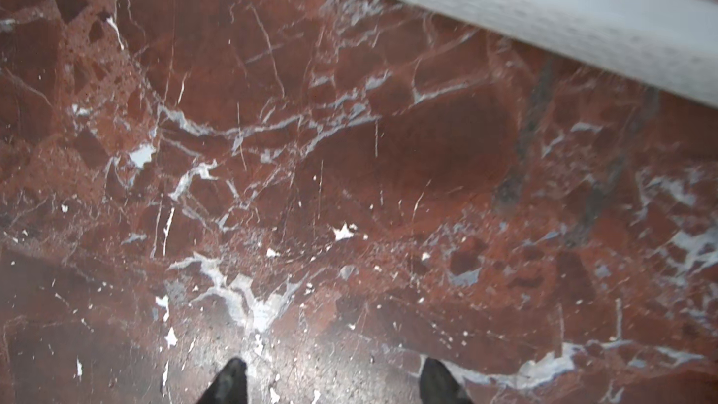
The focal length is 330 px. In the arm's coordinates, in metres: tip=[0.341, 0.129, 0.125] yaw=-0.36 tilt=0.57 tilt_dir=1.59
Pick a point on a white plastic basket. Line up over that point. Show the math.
White plastic basket: pixel (717, 53)
Going straight down, the gripper lands at: (369, 281)
Gap right in the picture ~ 0.103 m
Gap up in the picture ~ 0.082 m
Picture right, in the arm's axes = (cos(yaw), sin(yaw)) = (cos(-0.36), sin(-0.36)) = (0.936, -0.352)
Picture up, in the arm's axes = (-sin(yaw), cos(yaw)) = (0.352, 0.936)
Move = gap right * picture right + gap up * picture up = 0.103 * (0.936, -0.352) + 0.082 * (0.352, 0.936) = (0.125, 0.040) m
New position = tip + move = (0.341, 0.129) + (0.125, 0.040) = (0.466, 0.169) m
Distance to move = sqrt(0.125**2 + 0.040**2) = 0.131 m
Already lined up (within 0.02 m)? 0.131 >= 0.02, so no
